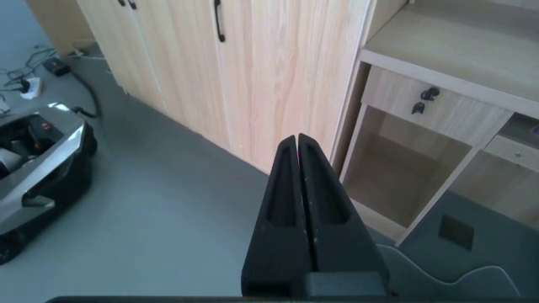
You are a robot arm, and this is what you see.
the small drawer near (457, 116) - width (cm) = 9.4
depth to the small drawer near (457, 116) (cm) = 61.0
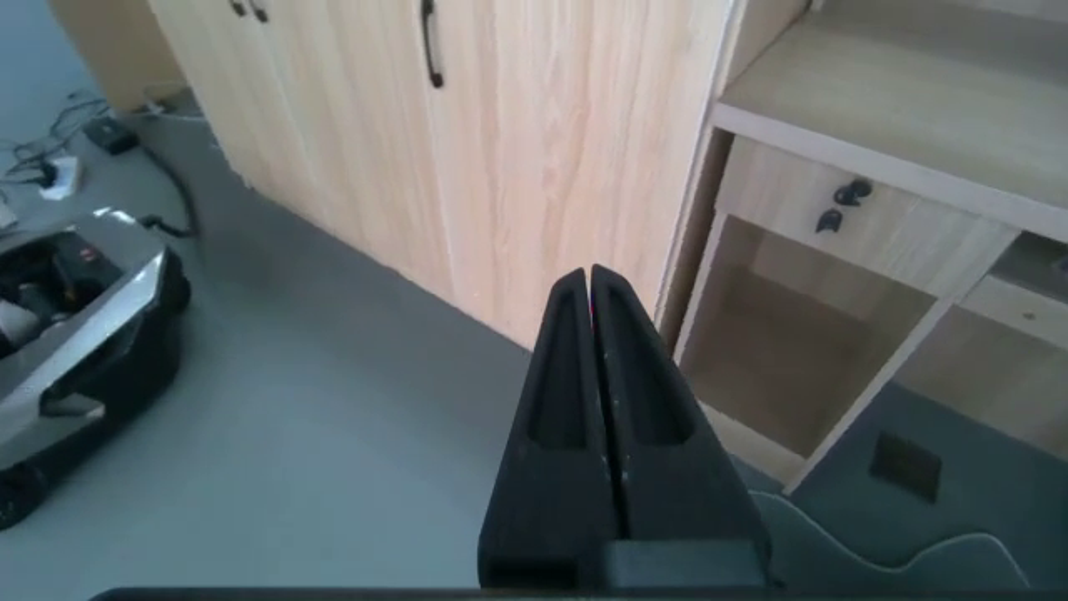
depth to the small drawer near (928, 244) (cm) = 59.8
